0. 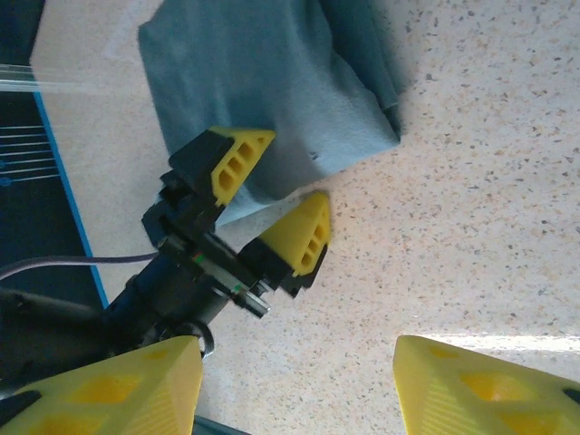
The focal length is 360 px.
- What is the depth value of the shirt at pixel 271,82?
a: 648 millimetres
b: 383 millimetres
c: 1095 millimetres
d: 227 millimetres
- d: 227 millimetres
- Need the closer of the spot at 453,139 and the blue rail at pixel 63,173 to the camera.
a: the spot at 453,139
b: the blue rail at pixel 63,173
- a: the spot at 453,139
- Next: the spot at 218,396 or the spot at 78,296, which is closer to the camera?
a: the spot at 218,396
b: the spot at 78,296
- a: the spot at 218,396
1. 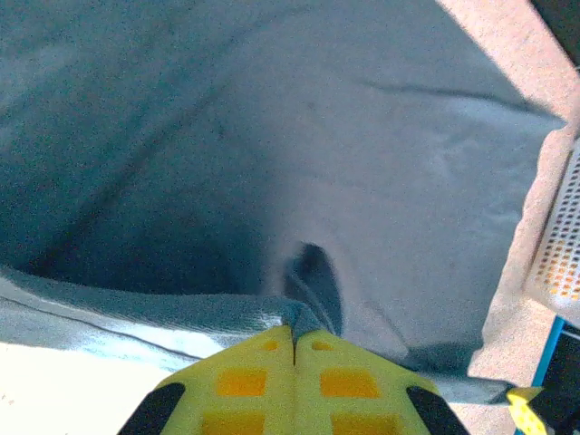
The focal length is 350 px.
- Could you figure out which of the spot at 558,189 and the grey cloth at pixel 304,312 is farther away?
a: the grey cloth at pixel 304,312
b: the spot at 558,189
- b: the spot at 558,189
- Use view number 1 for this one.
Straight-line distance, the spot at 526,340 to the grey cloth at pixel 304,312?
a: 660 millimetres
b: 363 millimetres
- a: 660 millimetres
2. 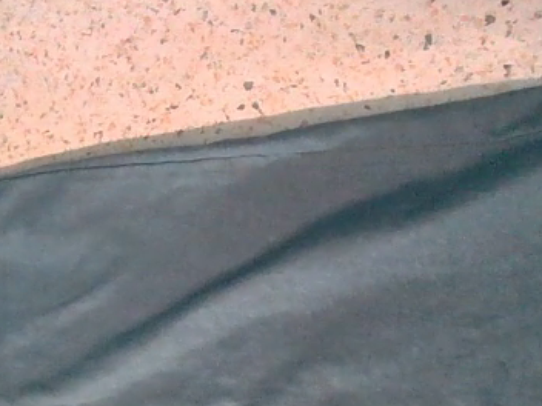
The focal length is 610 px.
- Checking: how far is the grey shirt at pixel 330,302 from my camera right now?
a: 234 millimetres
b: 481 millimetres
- a: 234 millimetres
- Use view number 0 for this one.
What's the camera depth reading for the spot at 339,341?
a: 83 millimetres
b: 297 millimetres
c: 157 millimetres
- b: 297 millimetres
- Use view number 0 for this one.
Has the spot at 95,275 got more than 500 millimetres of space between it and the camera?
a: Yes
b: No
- a: Yes
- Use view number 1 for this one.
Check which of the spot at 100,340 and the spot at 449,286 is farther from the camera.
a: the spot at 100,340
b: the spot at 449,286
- b: the spot at 449,286
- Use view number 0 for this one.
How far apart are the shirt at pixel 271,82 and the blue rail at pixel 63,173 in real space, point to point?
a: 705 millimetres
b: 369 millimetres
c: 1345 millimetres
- a: 705 millimetres
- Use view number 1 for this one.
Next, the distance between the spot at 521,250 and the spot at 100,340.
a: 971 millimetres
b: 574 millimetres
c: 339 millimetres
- b: 574 millimetres
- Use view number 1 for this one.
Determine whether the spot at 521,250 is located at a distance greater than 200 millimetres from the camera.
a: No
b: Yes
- b: Yes
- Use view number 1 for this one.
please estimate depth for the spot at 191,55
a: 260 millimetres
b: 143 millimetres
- a: 260 millimetres
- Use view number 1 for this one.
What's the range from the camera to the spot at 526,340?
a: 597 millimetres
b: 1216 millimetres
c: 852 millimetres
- a: 597 millimetres
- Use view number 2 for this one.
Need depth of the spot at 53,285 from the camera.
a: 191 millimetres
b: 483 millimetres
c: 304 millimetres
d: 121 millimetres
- c: 304 millimetres
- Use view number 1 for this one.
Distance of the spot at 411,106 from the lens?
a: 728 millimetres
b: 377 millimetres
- b: 377 millimetres
